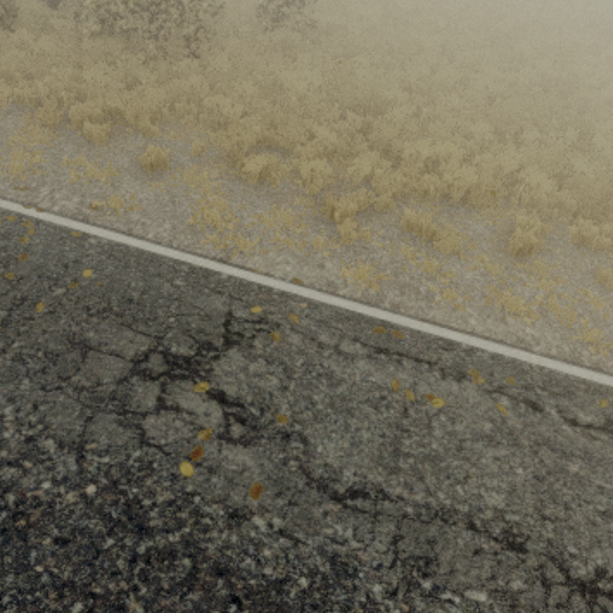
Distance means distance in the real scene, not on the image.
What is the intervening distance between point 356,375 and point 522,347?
2244mm

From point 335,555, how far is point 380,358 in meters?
2.21

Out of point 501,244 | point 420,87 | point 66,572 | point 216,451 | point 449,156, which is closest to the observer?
point 66,572

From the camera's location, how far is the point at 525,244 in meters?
8.29

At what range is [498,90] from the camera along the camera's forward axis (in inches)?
496

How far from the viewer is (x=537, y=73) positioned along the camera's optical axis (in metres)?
13.9

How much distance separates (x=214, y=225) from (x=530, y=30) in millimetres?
12884

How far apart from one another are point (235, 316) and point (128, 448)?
1.94m

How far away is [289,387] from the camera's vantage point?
5927 millimetres

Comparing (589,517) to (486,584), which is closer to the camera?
(486,584)

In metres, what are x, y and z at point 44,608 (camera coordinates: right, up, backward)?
(-1.91, -2.15, -4.31)

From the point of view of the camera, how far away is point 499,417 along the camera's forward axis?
6032 mm

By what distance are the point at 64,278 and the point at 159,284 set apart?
112 centimetres

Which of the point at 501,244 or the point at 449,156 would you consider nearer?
the point at 501,244

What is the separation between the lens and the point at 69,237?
23.6ft

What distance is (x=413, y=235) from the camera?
27.5ft

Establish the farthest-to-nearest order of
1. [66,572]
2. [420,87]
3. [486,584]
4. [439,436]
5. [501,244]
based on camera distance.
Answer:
[420,87], [501,244], [439,436], [486,584], [66,572]

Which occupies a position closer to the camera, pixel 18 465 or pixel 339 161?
pixel 18 465

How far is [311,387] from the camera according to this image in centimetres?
597

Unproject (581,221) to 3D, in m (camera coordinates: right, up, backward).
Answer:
(4.24, 1.36, -8.54)

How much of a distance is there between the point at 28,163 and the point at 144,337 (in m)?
4.12

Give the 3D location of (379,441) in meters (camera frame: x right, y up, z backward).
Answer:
(0.70, -1.26, -5.62)

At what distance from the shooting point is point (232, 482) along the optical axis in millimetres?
5128
